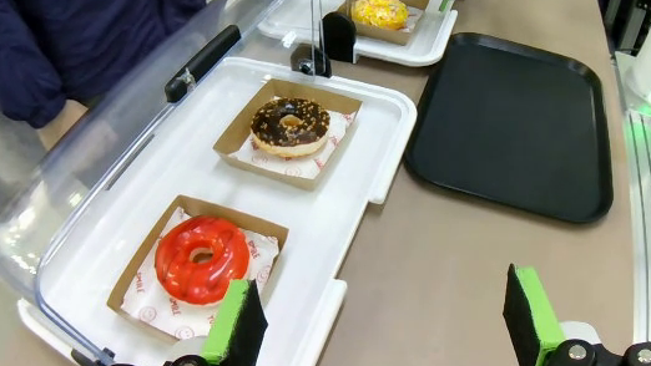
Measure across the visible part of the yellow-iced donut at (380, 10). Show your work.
Real span ≈ 9.1 cm
Edge pixels: (353, 5), (406, 16)
Span in pixels = √((406 − 353)² + (16 − 5)²) = 54 px
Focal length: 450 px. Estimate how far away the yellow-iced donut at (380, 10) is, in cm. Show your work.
Depth = focal length × real span ÷ span in pixels = 450 × 9.1 ÷ 54 = 75.8 cm
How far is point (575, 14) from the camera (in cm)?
81.5
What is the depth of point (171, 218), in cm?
44.3
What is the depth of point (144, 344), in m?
0.363
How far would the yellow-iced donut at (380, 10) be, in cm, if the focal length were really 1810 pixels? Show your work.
Depth = focal length × real span ÷ span in pixels = 1810 × 9.1 ÷ 54 = 305.0 cm
